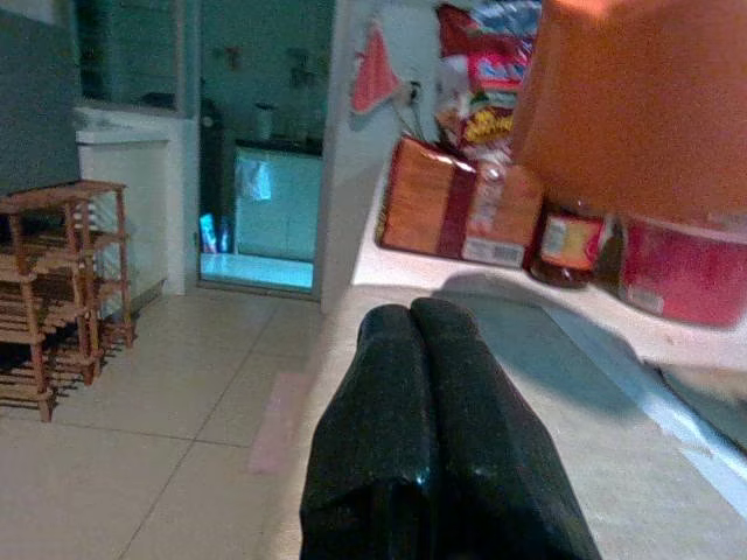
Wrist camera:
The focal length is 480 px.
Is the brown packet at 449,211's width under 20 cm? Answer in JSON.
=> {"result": true}
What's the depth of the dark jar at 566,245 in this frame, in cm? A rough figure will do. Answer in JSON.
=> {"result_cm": 47}
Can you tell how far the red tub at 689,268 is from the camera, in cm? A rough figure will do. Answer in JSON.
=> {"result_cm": 41}
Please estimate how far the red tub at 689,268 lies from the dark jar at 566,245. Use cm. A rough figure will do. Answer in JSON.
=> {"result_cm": 11}
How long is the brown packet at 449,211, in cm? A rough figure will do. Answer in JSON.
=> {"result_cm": 16}
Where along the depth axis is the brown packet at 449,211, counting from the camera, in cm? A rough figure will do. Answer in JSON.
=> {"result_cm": 51}
